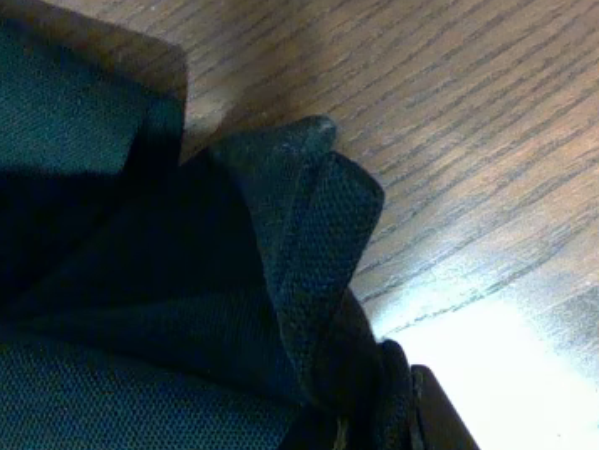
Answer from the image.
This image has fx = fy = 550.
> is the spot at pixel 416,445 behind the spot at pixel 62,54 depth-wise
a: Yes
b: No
b
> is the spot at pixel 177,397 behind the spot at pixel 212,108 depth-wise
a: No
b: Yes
a
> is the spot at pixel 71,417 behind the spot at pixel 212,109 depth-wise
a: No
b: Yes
a
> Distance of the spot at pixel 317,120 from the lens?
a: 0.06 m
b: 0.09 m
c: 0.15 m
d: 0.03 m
c
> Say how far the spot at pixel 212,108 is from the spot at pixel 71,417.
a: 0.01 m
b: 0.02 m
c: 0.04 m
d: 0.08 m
d
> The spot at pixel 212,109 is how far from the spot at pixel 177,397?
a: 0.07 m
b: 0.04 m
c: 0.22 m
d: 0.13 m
a
